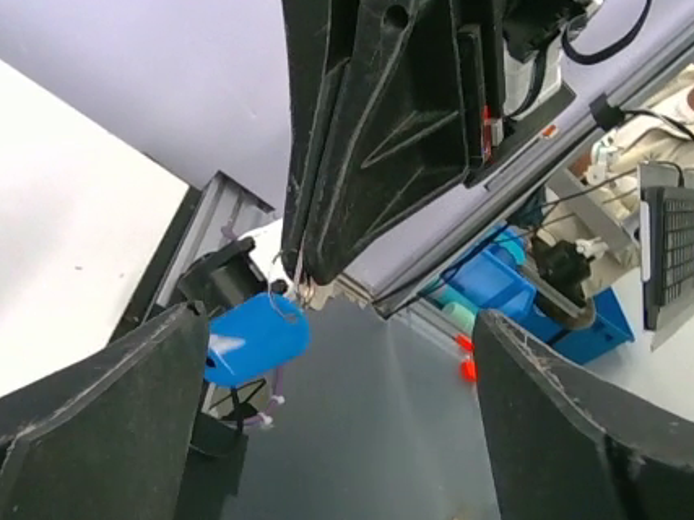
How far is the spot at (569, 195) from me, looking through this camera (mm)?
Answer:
818
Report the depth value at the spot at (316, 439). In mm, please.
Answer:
683
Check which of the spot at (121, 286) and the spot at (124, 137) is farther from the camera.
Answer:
spot at (124, 137)
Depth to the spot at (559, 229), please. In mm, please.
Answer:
1515
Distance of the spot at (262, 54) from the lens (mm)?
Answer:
749
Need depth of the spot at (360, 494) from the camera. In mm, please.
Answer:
676
